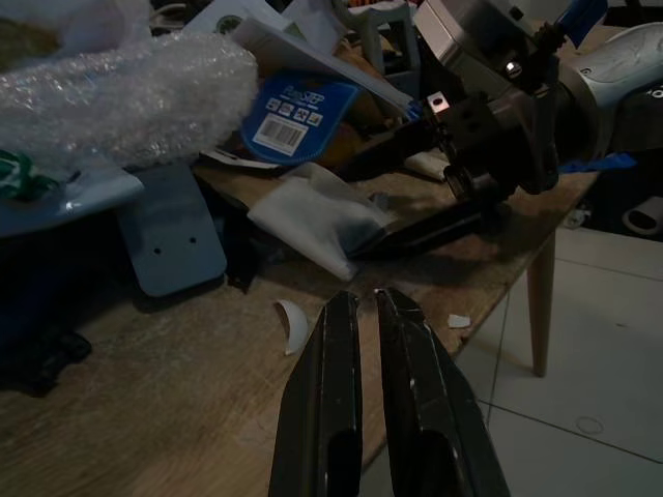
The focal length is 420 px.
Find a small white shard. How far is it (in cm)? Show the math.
Pixel: (295, 324)
Endpoints: (283, 327), (309, 322)
Size in pixels = sqrt((309 - 283)^2 + (327 - 322)^2) = 26 px
Actual size ≈ 1.5 cm
Distance from the camera = focal length * actual size / size in pixels = 420 * 1.5 / 26 = 24.2 cm
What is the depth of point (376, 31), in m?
0.36
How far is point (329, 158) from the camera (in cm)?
30.6
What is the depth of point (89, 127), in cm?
18.7
